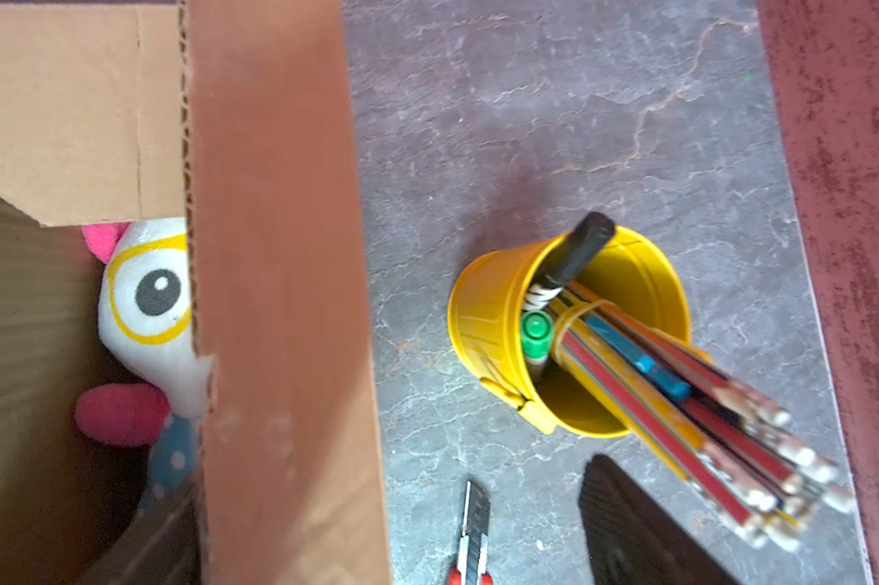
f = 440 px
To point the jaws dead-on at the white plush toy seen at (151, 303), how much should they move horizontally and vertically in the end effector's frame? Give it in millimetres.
It's 115 mm to the left and 33 mm down.
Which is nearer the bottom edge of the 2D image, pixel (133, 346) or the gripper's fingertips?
The gripper's fingertips are nearer the bottom of the 2D image than pixel (133, 346).
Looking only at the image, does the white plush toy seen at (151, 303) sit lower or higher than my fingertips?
In the image, the white plush toy seen at (151, 303) appears higher than the fingertips.
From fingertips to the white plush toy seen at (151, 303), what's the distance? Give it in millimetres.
Distance is 164 mm.
